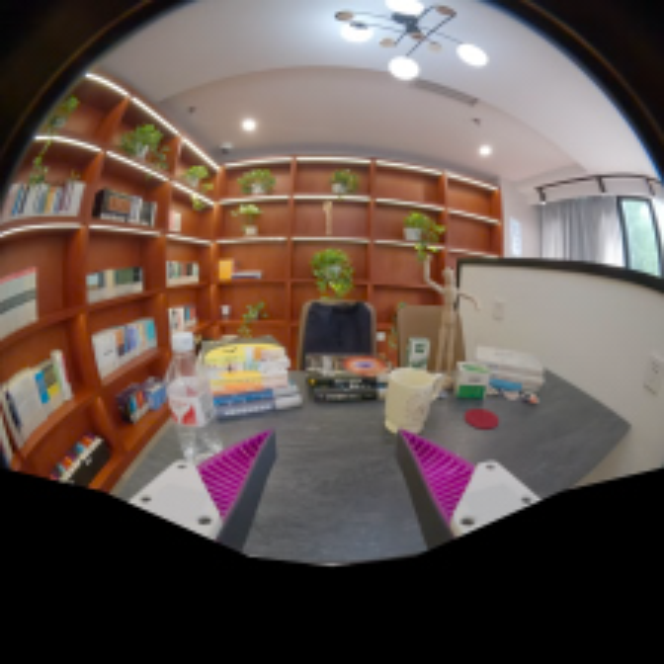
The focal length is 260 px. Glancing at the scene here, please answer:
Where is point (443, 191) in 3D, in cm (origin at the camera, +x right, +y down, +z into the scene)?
(116.8, -148.5, 228.1)

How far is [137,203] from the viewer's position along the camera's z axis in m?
1.216

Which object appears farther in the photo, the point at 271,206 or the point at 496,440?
the point at 271,206

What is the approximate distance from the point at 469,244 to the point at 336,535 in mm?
3037

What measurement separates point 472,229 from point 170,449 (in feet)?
10.428

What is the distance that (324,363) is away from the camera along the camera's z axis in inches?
27.85

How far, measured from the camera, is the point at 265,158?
86.93 inches

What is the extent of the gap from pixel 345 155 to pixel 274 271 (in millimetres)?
1445

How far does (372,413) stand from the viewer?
1.794 ft

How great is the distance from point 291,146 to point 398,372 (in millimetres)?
2617

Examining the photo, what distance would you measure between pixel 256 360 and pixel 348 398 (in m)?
0.236

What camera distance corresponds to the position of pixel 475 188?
238.1 centimetres

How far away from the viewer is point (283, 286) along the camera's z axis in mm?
2650

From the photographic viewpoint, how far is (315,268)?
8.093 feet

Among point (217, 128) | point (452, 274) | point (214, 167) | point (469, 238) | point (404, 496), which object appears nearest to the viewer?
point (404, 496)

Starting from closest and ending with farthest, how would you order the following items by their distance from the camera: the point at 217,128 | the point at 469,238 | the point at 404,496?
the point at 404,496, the point at 217,128, the point at 469,238

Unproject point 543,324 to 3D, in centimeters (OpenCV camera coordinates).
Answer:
(83.6, -2.6, 76.8)

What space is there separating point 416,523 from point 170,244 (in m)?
2.538

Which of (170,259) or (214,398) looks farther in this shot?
(170,259)

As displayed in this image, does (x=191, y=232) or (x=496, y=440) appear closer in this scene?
(x=496, y=440)

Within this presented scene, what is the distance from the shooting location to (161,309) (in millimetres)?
1676

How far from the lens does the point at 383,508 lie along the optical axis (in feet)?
0.939

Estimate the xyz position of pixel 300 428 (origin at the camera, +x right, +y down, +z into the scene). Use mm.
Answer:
(-64, 192, 487)
